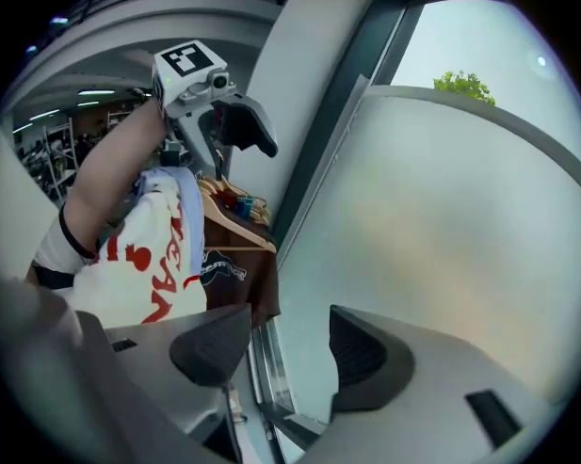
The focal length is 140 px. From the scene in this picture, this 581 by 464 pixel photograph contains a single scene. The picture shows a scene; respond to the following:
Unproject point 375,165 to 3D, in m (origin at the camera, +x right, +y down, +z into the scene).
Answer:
(0.216, -0.172, 0.316)

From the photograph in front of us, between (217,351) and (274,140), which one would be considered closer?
(217,351)

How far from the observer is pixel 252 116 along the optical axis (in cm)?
15.4

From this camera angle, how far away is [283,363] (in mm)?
525

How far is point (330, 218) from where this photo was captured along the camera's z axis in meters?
0.422

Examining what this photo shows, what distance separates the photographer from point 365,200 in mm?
339

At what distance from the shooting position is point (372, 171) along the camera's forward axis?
0.323 metres

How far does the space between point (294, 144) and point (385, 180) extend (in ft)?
0.976

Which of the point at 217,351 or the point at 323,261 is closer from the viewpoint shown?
the point at 217,351

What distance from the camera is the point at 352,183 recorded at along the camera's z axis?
0.369 meters

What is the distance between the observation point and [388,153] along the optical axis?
0.937ft

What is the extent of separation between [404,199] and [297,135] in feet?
1.212

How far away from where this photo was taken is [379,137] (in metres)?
0.303

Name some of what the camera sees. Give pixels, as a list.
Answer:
- wooden hanger (236, 230)

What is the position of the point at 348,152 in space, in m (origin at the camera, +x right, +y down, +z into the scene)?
(0.170, -0.235, 0.371)

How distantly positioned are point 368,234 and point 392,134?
0.871 feet

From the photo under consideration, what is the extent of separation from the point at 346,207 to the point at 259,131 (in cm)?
30.1
